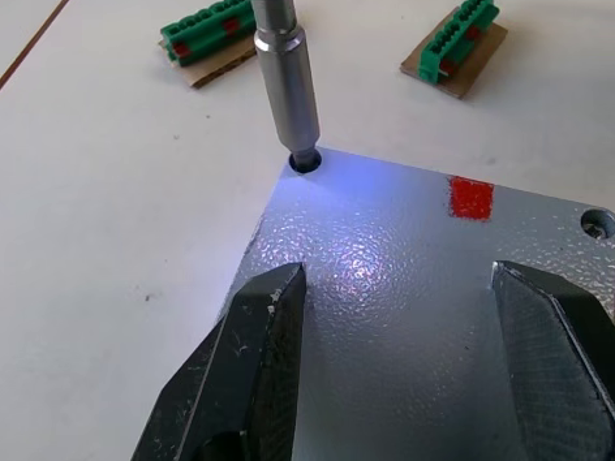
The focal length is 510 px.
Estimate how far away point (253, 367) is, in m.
0.064
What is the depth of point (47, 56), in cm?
21.8
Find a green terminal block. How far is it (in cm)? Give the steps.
Pixel: (446, 52)
Edge pixels: (447, 22), (473, 44)
Apparent size = √((473 - 447)² + (44 - 22)²) = 34 px
Real size ≈ 1.3 cm
Distance = focal length · real size / apparent size = 510 · 1.3 / 34 = 19.5 cm
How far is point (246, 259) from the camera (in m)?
0.106
